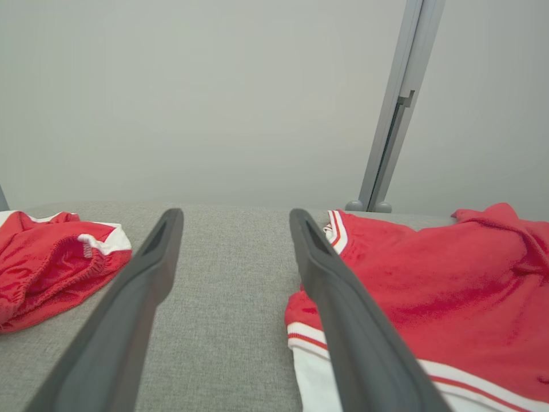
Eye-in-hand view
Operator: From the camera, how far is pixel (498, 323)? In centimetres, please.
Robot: Estimated at 22.5 cm.
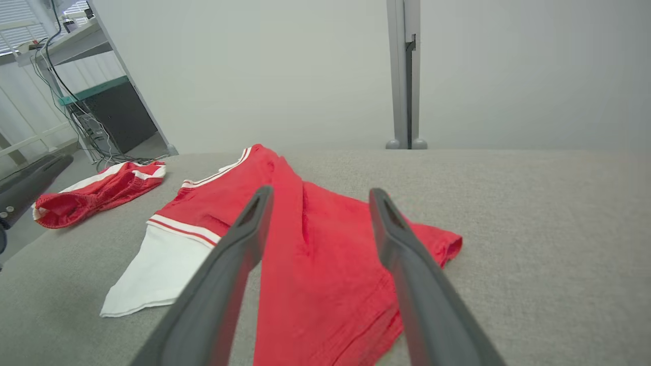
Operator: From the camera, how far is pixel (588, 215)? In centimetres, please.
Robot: Estimated at 22.9 cm.
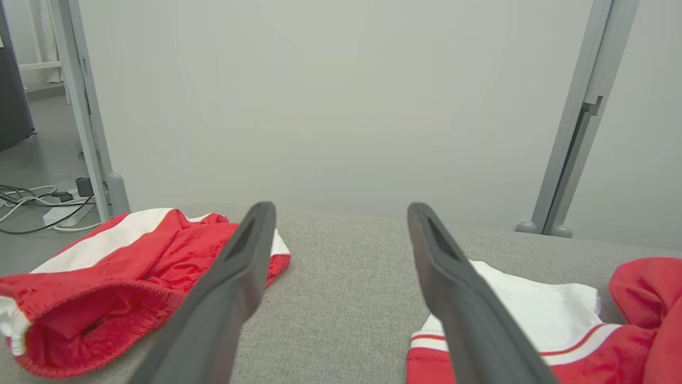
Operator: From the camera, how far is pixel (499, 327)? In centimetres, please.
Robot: Estimated at 6.4 cm.
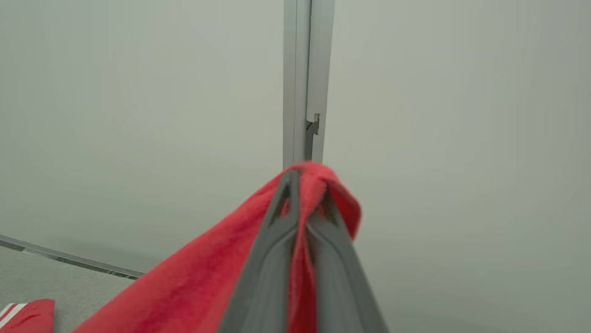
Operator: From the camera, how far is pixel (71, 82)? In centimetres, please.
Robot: Estimated at 53.8 cm.
